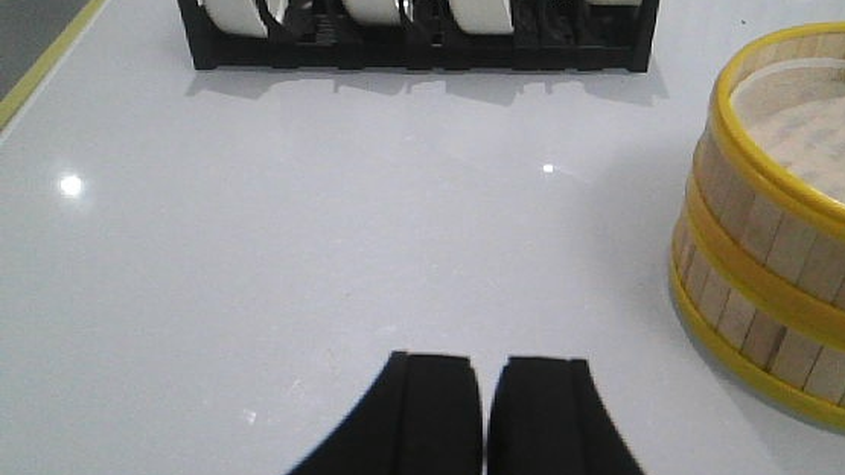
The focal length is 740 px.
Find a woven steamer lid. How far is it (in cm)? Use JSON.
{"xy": [824, 264], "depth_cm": 34.3}
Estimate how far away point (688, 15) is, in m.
0.77
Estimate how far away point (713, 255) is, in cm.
40.6
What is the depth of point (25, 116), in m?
0.60
